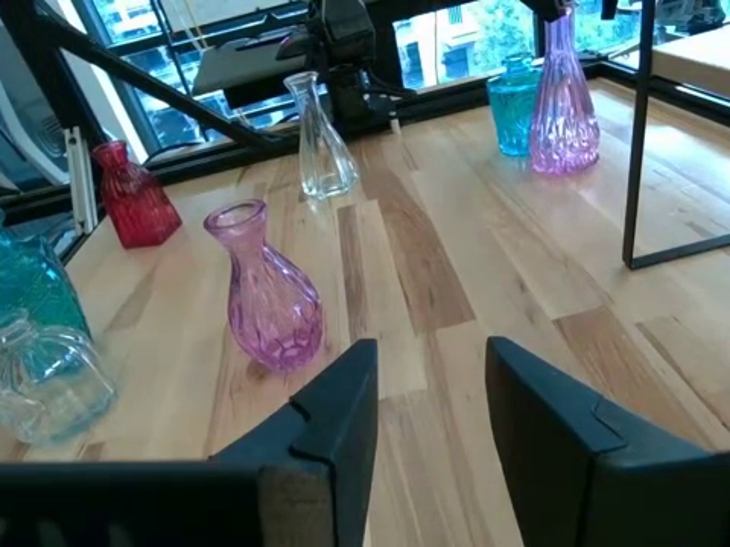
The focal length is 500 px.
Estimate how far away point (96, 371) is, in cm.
33.9
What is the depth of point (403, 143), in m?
0.657
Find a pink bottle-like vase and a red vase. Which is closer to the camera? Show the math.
Pink bottle-like vase: pixel (274, 298), depth ≈ 30.5 cm
Red vase: pixel (139, 205), depth ≈ 53.9 cm
Comparison: 30.5 < 53.9
Closer: pink bottle-like vase
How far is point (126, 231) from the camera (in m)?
0.545
